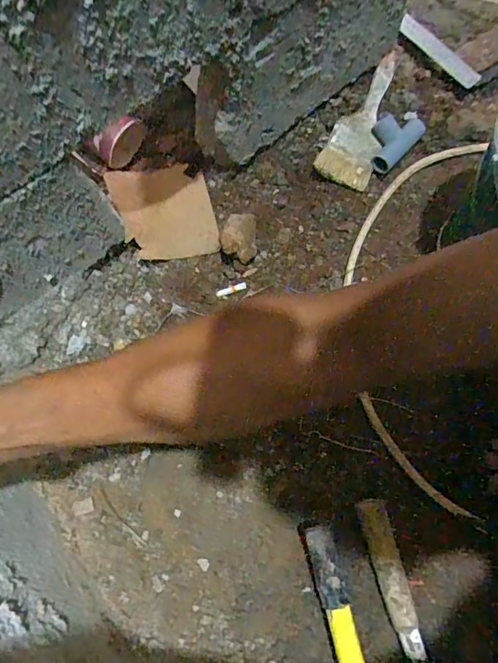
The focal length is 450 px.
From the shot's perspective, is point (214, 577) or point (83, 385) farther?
point (214, 577)

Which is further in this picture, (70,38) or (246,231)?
(246,231)

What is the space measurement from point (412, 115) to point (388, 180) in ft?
0.32

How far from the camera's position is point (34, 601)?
1.370ft

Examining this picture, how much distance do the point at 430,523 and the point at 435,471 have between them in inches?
2.40

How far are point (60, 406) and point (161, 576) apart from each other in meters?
0.33

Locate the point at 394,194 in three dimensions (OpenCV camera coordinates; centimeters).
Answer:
(19.9, -18.8, 61.8)

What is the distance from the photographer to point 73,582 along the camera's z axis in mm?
486

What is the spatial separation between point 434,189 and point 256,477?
0.44 meters

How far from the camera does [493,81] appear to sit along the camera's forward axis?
63.2 cm

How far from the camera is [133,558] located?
1.728 feet

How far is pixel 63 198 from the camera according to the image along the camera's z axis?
0.47 meters

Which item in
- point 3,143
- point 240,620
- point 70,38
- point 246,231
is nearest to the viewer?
point 70,38

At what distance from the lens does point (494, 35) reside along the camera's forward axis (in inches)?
24.65

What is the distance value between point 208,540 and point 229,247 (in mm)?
357

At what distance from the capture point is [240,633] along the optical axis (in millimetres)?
499

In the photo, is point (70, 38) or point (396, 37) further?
point (396, 37)

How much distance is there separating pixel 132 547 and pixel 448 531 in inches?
14.54

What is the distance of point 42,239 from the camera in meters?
0.50

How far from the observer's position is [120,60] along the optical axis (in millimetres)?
378

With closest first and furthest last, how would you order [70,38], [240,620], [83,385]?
1. [83,385]
2. [70,38]
3. [240,620]

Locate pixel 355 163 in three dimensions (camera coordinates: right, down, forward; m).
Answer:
(0.145, -0.229, 0.613)

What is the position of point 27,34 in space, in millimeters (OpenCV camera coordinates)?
(-155, -209, 321)
